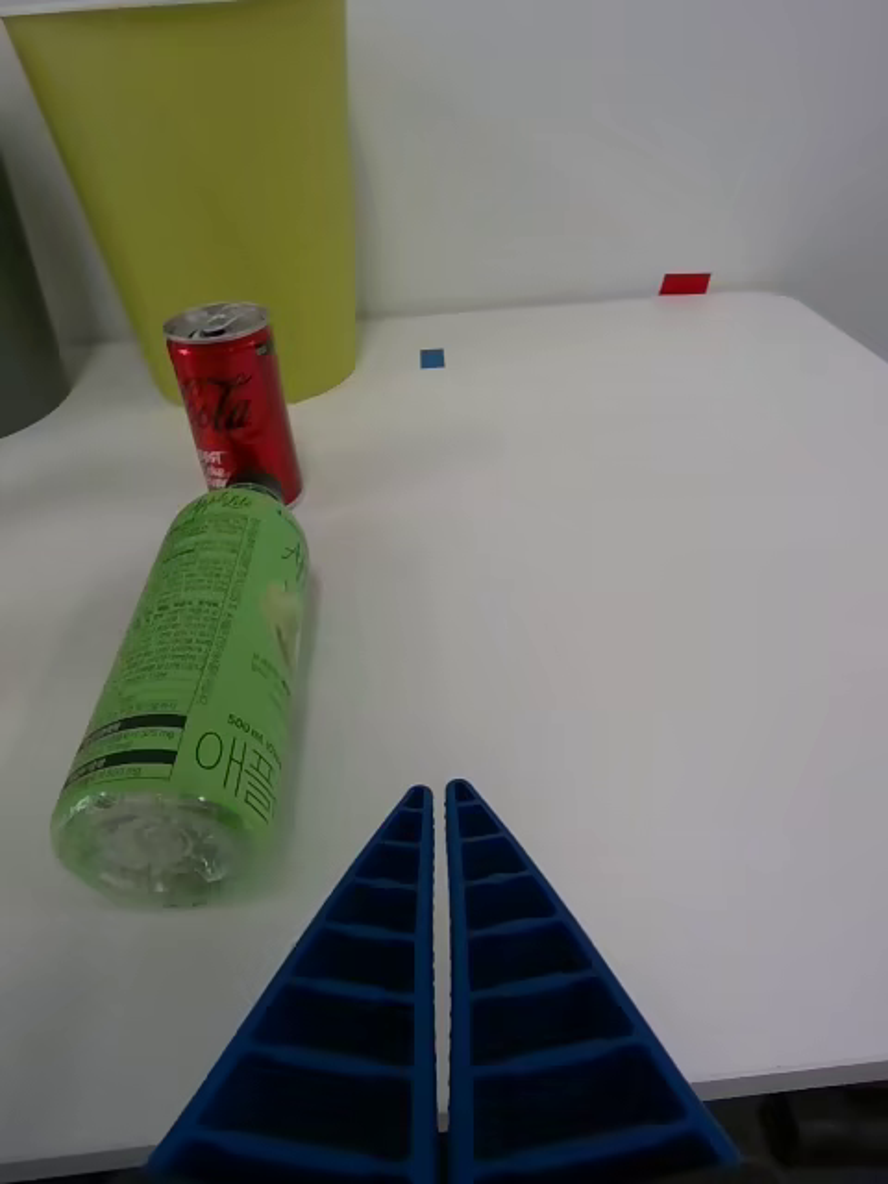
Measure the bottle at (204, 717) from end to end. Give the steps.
Physical span ≈ 16.3 cm
Edges: (130, 901), (289, 512)
Span in the image = √((289 - 130)² + (901 - 512)²) = 420 px
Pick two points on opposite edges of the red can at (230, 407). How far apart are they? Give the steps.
Physical span ≈ 4.7 cm
Edges: (189, 416), (281, 397)
Span in the image = √((281 - 189)² + (416 - 397)²) = 94 px
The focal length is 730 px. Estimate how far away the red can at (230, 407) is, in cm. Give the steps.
Depth = focal length × physical span / span in the image = 730 × 4.7 / 94 = 36.5 cm
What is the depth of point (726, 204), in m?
0.616
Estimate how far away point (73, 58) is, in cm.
37.2
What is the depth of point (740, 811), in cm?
25.0
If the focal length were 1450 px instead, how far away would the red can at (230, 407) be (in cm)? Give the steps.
Depth = focal length × physical span / span in the image = 1450 × 4.7 / 94 = 72.5 cm
